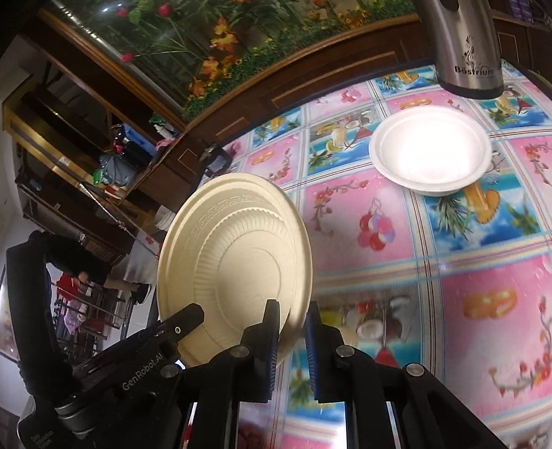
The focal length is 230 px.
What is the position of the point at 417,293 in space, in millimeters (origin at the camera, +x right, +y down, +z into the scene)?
(120, 57, 165)

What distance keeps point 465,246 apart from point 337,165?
198 mm

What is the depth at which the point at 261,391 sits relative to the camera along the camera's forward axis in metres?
0.06

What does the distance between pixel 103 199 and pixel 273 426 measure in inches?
93.14

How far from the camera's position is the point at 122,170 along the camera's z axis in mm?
1472

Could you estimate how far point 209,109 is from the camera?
1.16 m

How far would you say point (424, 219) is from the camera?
0.634 ft

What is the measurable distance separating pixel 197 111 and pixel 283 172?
3.769 feet

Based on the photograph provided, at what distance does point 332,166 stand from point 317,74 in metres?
0.92

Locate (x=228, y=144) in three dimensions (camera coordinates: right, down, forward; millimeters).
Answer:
(-124, -207, 570)

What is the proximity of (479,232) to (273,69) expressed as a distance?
43.69 inches

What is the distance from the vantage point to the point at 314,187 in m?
0.31

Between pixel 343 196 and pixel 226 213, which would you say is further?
pixel 343 196

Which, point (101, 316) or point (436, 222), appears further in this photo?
point (101, 316)

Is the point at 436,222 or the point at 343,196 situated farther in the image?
the point at 343,196

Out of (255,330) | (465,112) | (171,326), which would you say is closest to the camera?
(255,330)

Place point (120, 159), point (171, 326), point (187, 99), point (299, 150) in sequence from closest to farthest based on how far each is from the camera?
point (171, 326) → point (299, 150) → point (187, 99) → point (120, 159)

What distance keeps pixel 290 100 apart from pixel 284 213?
1155 millimetres

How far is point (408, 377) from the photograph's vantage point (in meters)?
0.05

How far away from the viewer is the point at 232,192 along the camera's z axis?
17.2 centimetres

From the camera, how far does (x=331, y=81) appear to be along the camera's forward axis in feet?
3.14

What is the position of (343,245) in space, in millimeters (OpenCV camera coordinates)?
(71, 21, 235)

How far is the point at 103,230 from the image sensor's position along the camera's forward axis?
2.97m
